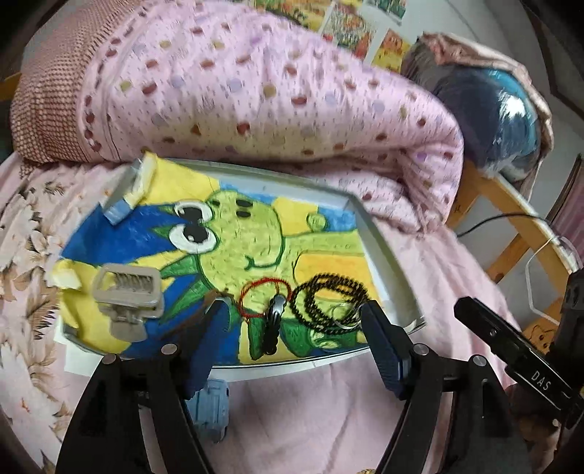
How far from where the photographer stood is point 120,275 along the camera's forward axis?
14.2cm

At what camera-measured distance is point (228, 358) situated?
6.13 inches

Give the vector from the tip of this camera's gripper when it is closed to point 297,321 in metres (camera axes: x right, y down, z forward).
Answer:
(0.004, 0.037, 0.075)

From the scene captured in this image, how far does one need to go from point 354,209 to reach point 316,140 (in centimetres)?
13.6

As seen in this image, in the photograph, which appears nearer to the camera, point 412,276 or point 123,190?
point 123,190

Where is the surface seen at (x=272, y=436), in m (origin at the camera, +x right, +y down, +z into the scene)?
(-0.015, 0.144, 0.122)

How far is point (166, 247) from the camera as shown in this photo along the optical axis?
20.7 centimetres

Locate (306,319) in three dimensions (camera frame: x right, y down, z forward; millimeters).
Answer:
(13, 71, 210)

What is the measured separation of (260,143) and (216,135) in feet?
0.191

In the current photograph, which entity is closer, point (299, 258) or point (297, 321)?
point (297, 321)

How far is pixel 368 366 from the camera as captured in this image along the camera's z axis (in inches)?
7.53

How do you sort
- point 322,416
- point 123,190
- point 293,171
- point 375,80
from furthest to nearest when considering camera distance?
point 293,171, point 375,80, point 123,190, point 322,416

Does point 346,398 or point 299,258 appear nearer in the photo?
point 346,398

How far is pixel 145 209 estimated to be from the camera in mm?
227

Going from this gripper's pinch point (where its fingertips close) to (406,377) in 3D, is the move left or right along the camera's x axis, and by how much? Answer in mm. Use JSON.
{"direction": "right", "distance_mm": 42}

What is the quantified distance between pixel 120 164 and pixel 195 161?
0.141 m

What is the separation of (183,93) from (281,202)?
0.672ft

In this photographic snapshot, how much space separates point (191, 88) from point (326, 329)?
305mm

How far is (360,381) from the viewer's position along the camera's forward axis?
0.580ft

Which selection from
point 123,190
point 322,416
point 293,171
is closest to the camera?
point 322,416

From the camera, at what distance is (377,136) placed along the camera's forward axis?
11.07 inches

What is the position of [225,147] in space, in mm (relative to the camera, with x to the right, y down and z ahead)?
(-91, -132, 271)

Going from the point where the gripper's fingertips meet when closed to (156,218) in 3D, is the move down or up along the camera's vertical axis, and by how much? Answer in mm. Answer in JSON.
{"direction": "up", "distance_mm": 67}

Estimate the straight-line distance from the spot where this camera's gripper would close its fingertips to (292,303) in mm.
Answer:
87

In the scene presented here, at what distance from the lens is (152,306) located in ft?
0.482

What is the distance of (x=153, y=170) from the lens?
232 millimetres

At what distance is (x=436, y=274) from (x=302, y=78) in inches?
14.17
